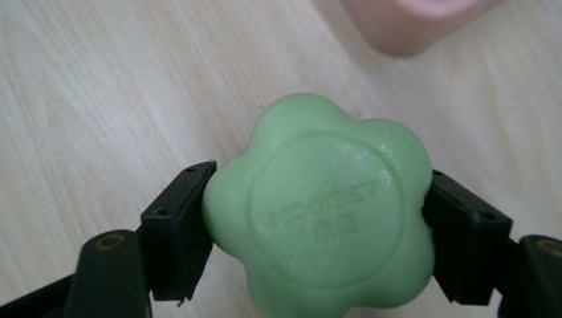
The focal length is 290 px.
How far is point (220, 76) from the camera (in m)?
0.13
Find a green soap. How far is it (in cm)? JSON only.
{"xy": [313, 203], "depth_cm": 6.8}
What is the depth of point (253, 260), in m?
0.07
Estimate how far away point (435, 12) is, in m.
0.10
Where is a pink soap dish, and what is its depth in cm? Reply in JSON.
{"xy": [400, 24], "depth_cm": 11.3}
